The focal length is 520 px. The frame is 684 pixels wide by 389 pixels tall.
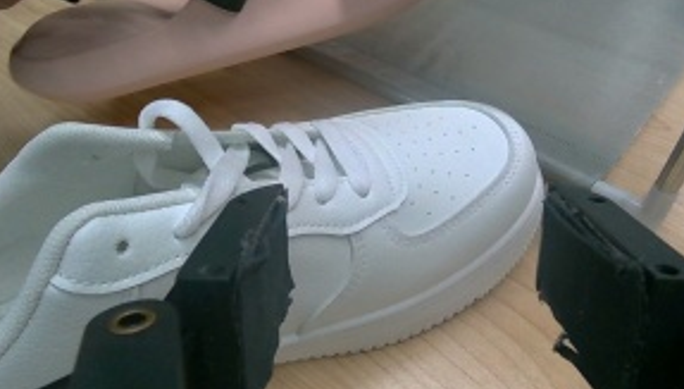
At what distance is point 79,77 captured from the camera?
0.27m

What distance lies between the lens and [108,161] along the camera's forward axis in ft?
0.58

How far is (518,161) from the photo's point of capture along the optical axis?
0.684ft

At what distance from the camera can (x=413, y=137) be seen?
8.30 inches

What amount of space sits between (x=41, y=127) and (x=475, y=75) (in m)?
0.28

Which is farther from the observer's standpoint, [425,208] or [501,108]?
[501,108]

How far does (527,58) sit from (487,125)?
5.94 inches

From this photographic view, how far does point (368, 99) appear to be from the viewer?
32.9 centimetres

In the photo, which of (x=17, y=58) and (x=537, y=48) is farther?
(x=537, y=48)

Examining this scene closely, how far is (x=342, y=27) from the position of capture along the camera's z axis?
28.4 cm

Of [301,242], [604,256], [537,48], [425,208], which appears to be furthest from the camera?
[537,48]

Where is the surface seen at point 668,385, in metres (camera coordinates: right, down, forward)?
(0.048, 0.028, 0.073)

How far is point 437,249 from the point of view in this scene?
0.631ft

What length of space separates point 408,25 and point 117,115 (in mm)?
211

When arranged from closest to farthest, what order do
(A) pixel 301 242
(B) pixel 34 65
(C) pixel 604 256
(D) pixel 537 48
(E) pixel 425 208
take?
(C) pixel 604 256 → (A) pixel 301 242 → (E) pixel 425 208 → (B) pixel 34 65 → (D) pixel 537 48

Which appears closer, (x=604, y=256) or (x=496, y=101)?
(x=604, y=256)

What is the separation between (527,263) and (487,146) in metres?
0.06

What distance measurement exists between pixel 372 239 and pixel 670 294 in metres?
0.12

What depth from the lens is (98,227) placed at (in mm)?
137

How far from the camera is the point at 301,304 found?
0.18 meters

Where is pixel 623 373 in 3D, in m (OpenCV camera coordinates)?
(0.042, 0.027, 0.075)

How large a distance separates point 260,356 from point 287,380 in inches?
5.59

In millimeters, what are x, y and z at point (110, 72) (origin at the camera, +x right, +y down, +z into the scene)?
(-118, -62, 272)
